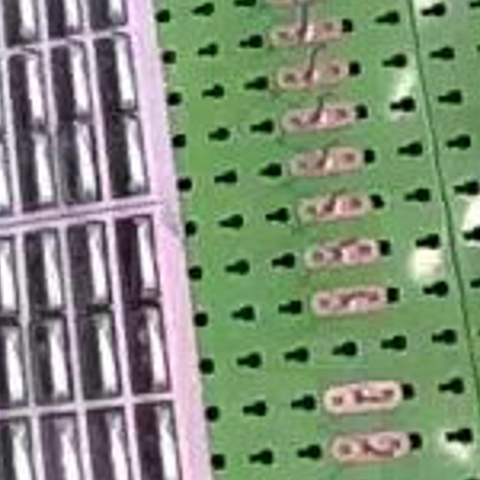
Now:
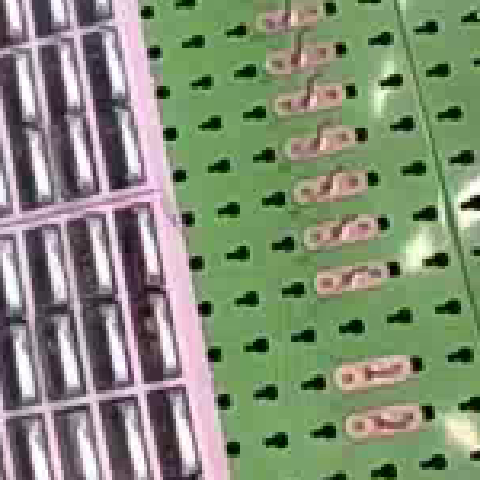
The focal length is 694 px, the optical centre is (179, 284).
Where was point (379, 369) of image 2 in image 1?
[369, 394]
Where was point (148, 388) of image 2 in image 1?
[136, 400]
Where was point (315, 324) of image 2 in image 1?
[309, 344]
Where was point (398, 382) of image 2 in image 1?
[387, 408]
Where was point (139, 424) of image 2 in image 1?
[124, 434]
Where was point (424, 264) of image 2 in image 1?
[423, 291]
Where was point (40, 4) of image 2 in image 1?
[54, 4]
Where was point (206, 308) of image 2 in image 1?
[201, 320]
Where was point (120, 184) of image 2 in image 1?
[121, 193]
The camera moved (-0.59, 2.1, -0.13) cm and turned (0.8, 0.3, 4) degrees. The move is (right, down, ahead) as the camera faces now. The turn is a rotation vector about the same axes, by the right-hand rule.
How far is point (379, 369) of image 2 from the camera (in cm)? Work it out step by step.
Same point in image 1: (369, 394)
Lens distortion: small
Corrected for the turn = (369, 394) rotated by (-0.8, -0.3, -4) degrees = (373, 390)
Shift in y = 390 − 369 = 21 px
Pixels from centre = 390 − 284 = 106 px
Depth = (focal length × move down − pixels from centre × move ahead) ÷ shift = (694 × 2.1 − 106 × (-0.13)) ÷ 21 = (1457.4 − (-13.78)) ÷ 21 = 1471.18 ÷ 21 = 70.1 cm
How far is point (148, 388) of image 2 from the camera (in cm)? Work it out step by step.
Same point in image 1: (136, 400)
Lens distortion: small
Corrected for the turn = (136, 400) rotated by (-0.8, -0.3, -4) degrees = (141, 413)
Shift in y = 413 − 388 = 25 px
Pixels from centre = 413 − 284 = 129 px
Depth = (focal length × move down − pixels from centre × move ahead) ÷ shift = (694 × 2.1 − 129 × (-0.13)) ÷ 25 = (1457.4 − (-16.77)) ÷ 25 = 1474.17 ÷ 25 = 59.0 cm
